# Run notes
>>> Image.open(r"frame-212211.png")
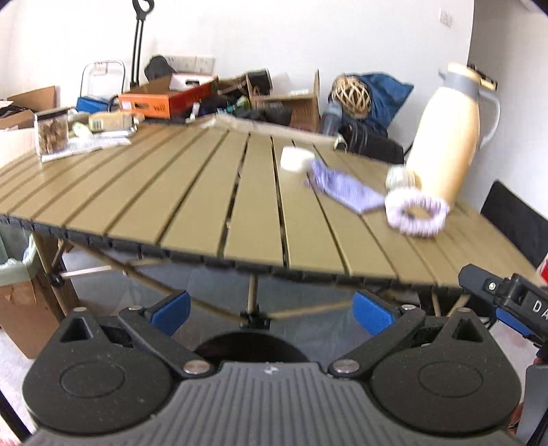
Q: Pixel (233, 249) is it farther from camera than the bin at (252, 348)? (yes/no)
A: No.
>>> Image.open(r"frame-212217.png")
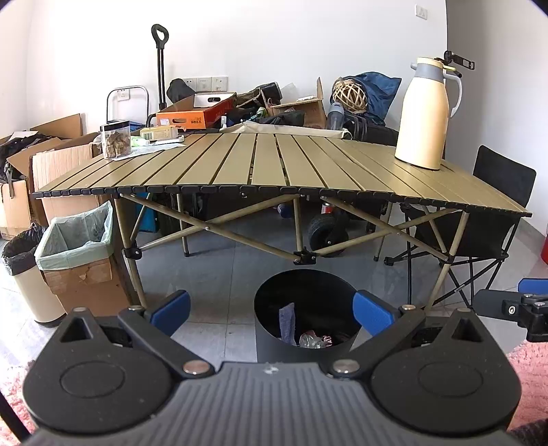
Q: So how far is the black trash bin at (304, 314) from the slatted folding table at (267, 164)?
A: ~38.4 cm.
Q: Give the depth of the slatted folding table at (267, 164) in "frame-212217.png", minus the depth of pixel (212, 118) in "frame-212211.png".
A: -20.3 cm.
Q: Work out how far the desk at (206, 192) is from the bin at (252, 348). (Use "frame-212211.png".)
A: ~28.8 cm.
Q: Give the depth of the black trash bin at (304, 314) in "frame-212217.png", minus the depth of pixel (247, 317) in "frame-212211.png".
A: 24.6 cm.
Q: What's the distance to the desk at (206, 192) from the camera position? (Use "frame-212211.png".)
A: ~32.6 cm.
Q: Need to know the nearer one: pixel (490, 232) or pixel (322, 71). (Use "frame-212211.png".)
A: Pixel (490, 232).
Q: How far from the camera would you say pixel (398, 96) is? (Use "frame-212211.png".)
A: ~95.6 cm.
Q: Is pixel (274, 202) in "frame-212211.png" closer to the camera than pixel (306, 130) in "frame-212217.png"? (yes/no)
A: Yes.
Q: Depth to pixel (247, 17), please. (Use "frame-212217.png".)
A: ~105.4 cm.
